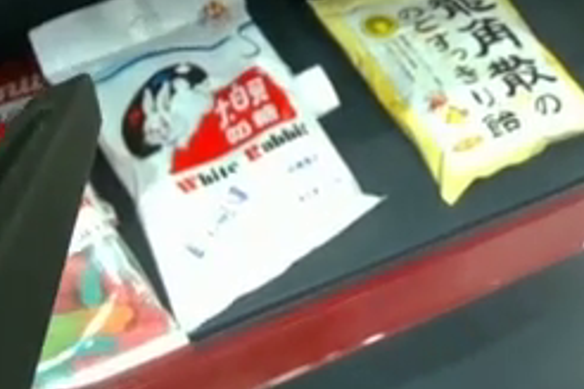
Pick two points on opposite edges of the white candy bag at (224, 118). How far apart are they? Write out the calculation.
Actual size ~ 13.7 cm
Edges: (119, 176), (306, 74)
Apparent size = sqrt((306 - 119)**2 + (176 - 74)**2) = 213 px
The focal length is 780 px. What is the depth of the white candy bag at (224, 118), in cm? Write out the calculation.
Depth = focal length * actual size / apparent size = 780 * 13.7 / 213 = 50.2 cm
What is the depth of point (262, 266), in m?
0.443
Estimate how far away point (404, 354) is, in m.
0.836
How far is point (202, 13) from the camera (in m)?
0.524
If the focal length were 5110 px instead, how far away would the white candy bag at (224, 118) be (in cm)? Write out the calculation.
Depth = focal length * actual size / apparent size = 5110 * 13.7 / 213 = 328.7 cm
